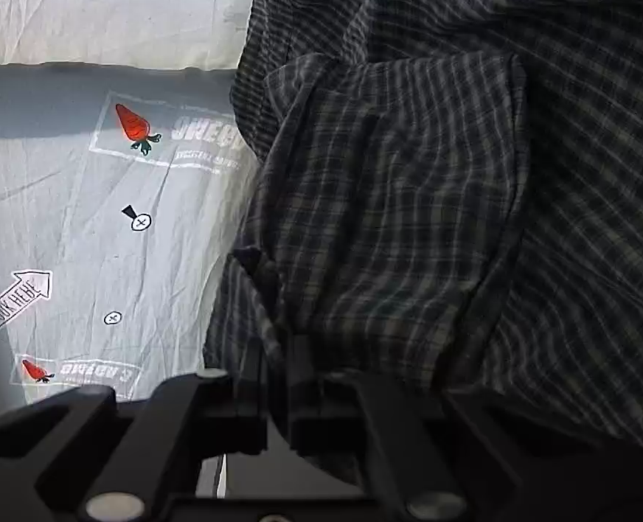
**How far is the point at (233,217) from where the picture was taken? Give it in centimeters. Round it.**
71 cm

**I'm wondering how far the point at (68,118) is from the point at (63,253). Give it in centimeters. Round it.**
20 cm

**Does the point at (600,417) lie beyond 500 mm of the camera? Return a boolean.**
false

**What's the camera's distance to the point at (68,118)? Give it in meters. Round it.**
0.52 m

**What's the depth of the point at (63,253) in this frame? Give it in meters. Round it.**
0.65 m

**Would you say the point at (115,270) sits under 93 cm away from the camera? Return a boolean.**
true

